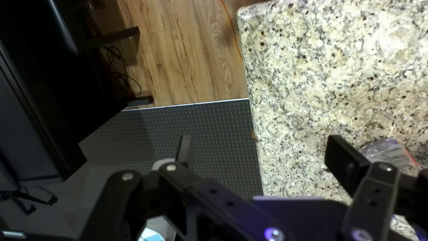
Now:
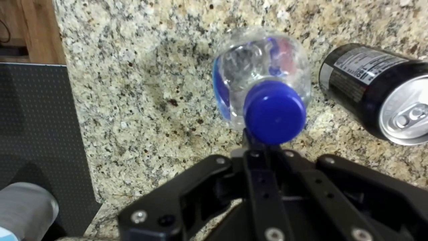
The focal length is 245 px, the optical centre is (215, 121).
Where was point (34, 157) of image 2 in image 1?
hidden
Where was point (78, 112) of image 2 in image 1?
[263, 178]
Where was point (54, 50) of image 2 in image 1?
[172, 95]
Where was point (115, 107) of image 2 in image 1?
[288, 175]
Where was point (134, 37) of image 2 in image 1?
[303, 138]
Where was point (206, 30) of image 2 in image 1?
[351, 131]
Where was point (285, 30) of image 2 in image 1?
[410, 126]
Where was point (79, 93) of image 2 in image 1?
[266, 169]
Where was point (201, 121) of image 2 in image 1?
hidden
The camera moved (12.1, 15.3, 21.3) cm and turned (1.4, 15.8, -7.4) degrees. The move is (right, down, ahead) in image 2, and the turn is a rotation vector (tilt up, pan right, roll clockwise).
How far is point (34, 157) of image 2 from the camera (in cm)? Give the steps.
Same point in image 1: hidden, so can't triangulate
Depth ~ 141.1 cm
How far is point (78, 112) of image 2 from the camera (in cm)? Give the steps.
Same point in image 1: (263, 178)
Lens distortion: small
Without the rotation = (263, 178) rotated by (-1.4, -15.8, 7.4) degrees = (187, 185)
Disparity in x = 187 - 78 = 109 px
Pixels from centre = 187 - 215 = -28 px
Depth = (focal length * move right - pixels from centre * move ahead) / disparity = (245 * 12.1 - (-28) * 21.3) / 109 = (2964.5 - (-596.4)) / 109 = 3560.9 / 109 = 32.7 cm
